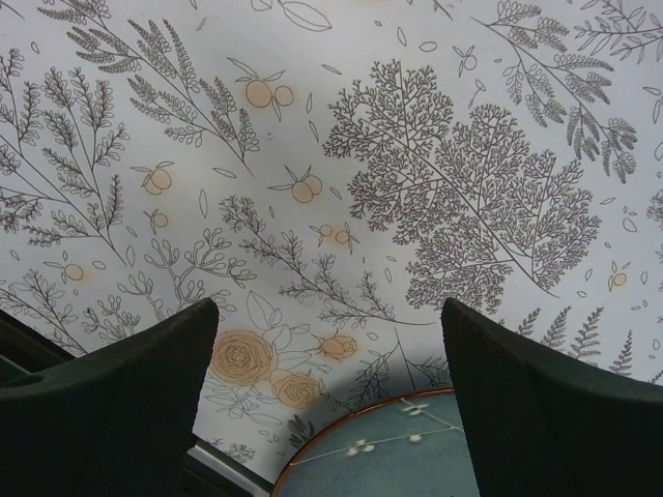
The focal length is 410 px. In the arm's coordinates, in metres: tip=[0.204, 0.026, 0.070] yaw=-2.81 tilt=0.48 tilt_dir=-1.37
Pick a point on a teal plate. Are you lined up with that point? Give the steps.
Teal plate: at (401, 445)
Spot straight below the gripper: (321, 244)
Gap right in the picture ≈ 0.049 m
Gap up in the picture ≈ -0.134 m
Picture right, in the arm's axes = (cos(yaw), sin(yaw)) = (cos(-2.81), sin(-2.81)) = (-0.946, -0.326)
Picture up, in the arm's axes = (-sin(yaw), cos(yaw)) = (0.326, -0.946)
Move = gap right × picture right + gap up × picture up = 0.049 × (-0.946, -0.326) + (-0.134) × (0.326, -0.946) = (-0.090, 0.111) m
New position = tip + move = (0.204, 0.026) + (-0.090, 0.111) = (0.114, 0.137) m
Length of the move = √((-0.090)² + 0.111²) = 0.143 m
Lined up (within 0.02 m)? 0.143 ≥ 0.02, so no
